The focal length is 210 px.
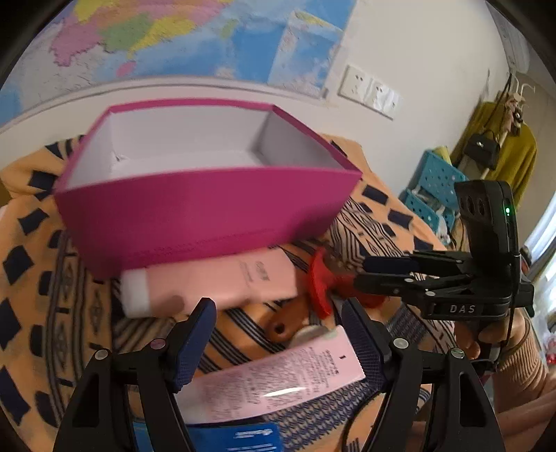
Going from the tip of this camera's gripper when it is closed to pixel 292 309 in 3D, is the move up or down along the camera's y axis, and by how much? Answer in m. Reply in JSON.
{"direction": "down", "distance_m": 0.023}

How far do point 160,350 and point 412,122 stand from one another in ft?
2.757

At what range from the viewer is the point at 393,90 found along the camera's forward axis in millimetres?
425

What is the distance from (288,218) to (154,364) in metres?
0.182

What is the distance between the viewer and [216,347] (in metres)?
0.153

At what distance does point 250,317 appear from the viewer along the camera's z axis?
7.14 inches

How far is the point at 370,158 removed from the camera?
60.5 cm

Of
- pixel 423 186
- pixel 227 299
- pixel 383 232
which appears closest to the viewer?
pixel 227 299

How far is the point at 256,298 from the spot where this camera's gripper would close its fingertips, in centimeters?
5.8

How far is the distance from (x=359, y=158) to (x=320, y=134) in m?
0.130

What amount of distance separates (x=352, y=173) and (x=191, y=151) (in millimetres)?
279

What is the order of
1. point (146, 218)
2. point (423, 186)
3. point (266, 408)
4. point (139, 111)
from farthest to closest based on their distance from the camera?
point (423, 186) → point (139, 111) → point (146, 218) → point (266, 408)

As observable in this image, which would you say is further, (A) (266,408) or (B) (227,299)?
(B) (227,299)

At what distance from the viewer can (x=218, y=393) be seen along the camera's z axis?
0.342 ft

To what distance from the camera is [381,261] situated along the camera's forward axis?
198 mm

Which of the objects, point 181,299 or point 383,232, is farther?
point 383,232

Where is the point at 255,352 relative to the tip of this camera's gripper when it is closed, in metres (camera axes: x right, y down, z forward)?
(-0.019, 0.054, 0.030)

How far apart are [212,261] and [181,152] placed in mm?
253

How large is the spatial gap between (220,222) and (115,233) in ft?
0.294

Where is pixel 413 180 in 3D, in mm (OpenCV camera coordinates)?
(617, -294, 812)

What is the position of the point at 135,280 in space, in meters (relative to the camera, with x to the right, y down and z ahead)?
(-0.113, 0.028, 0.139)

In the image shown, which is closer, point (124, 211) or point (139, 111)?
point (124, 211)

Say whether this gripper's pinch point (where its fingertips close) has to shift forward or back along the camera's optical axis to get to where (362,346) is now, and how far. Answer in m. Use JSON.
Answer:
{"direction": "back", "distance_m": 0.049}

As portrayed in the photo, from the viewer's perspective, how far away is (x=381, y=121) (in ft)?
1.650

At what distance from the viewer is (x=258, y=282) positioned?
0.622 ft

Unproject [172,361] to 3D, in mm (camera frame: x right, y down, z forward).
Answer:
(-39, 42, 62)

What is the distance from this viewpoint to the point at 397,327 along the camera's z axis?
0.684 ft
